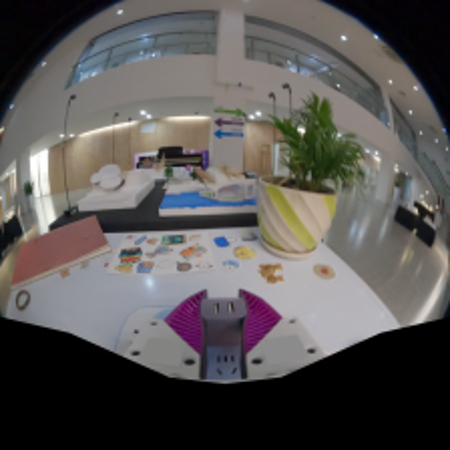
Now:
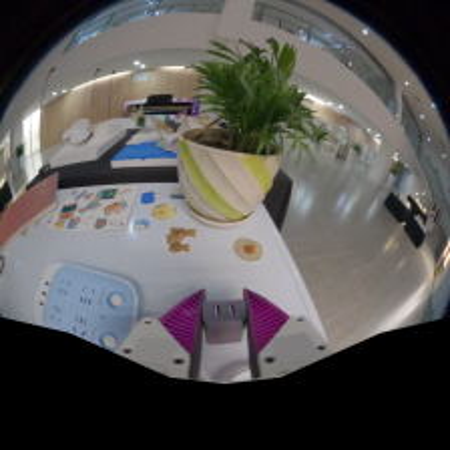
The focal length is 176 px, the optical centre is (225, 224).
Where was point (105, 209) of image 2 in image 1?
[182, 254]
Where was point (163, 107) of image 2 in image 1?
[175, 159]
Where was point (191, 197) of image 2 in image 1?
[279, 235]
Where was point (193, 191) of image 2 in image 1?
[283, 229]
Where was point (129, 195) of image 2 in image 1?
[202, 240]
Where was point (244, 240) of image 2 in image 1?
[319, 265]
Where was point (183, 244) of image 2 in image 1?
[277, 275]
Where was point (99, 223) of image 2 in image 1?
[182, 267]
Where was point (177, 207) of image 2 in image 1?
[255, 248]
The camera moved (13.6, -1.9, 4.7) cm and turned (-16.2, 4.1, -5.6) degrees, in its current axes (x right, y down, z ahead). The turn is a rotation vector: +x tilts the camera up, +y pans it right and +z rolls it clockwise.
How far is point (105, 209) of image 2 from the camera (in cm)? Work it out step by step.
Same point in image 1: (182, 254)
Lens distortion: too large to triangulate
Depth by eye: about 30.9 cm
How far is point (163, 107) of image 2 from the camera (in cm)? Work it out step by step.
Same point in image 1: (175, 159)
Lens distortion: too large to triangulate
Depth by eye: about 273.7 cm
